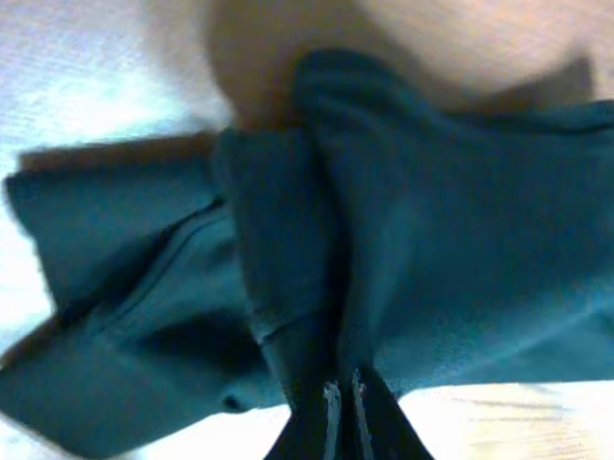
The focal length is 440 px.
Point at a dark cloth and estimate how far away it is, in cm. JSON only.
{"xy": [418, 242], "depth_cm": 18.7}
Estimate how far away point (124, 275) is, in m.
0.172
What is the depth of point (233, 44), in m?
0.162
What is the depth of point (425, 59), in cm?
18.7
